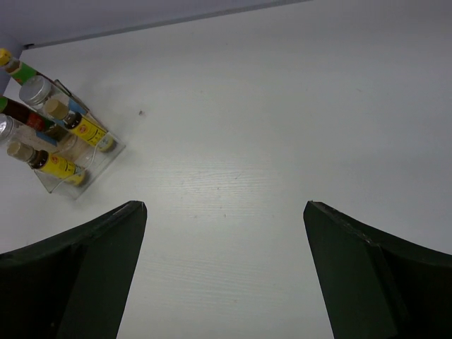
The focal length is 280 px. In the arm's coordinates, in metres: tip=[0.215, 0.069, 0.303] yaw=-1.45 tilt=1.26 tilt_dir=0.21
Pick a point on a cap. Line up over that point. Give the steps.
Cap: pixel (54, 107)
Where the gripper would land: (281, 255)
Error right in the image ≈ -0.341 m
Error up in the image ≈ 0.230 m
Image right, in the arm's axes = (cos(yaw), sin(yaw)) = (cos(-1.45), sin(-1.45)) = (0.121, -0.993)
Image up, in the arm's axes = (-sin(yaw), cos(yaw)) = (0.993, 0.121)
Move = error right × image right + error up × image up = -0.341 × (0.121, -0.993) + 0.230 × (0.993, 0.121) = (0.187, 0.366) m
Target = tip + move = (0.215, 0.069) + (0.187, 0.366) = (0.402, 0.435) m
Distance to move = √(0.187² + 0.366²) = 0.411 m
Already lined up (within 0.02 m)? 0.411 ≥ 0.02, so no
